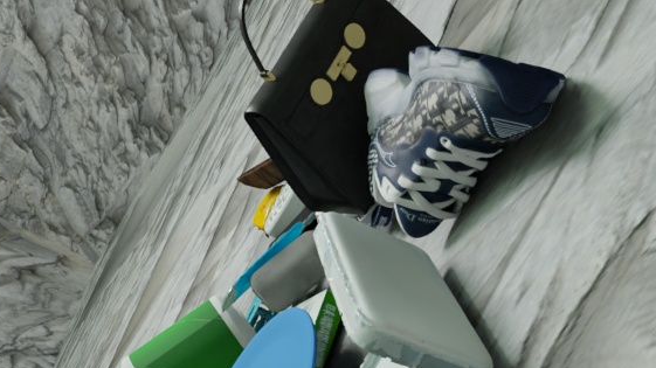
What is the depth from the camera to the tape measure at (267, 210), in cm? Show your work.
Edge pixels: (276, 186), (258, 230)
Actual size across the line of sight ≈ 6.1 cm
Size in pixels = sqrt((276 - 258)^2 + (230 - 186)^2) = 48 px
Focal length ≈ 1070 px
Distance = focal length * actual size / size in pixels = 1070 * 6.1 / 48 = 136.0 cm
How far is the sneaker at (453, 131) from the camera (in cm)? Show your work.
Edge pixels: (364, 84), (564, 84)
Actual size across the line of sight ≈ 15.0 cm
Size in pixels = 564 - 364 = 200 px
Distance = focal length * actual size / size in pixels = 1070 * 15.0 / 200 = 80.2 cm
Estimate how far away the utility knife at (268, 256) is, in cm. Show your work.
Edge pixels: (222, 304), (312, 215)
Actual size across the line of sight ≈ 13.0 cm
Size in pixels = sqrt((312 - 222)^2 + (304 - 215)^2) = 127 px
Distance = focal length * actual size / size in pixels = 1070 * 13.0 / 127 = 109.5 cm
